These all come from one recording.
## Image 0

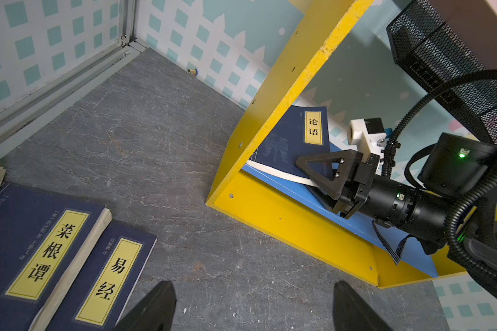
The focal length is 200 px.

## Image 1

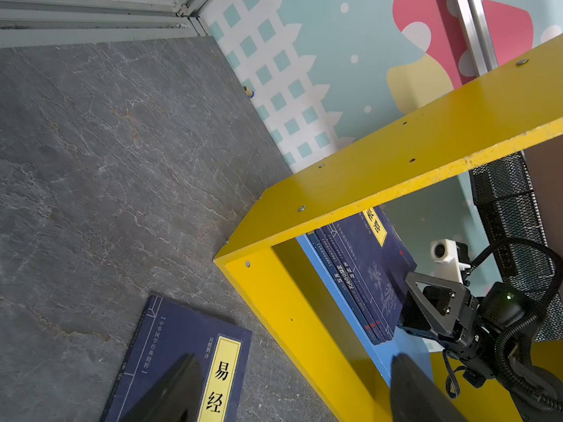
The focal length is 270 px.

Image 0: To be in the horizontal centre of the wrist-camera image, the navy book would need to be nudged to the right.
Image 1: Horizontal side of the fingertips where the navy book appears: left
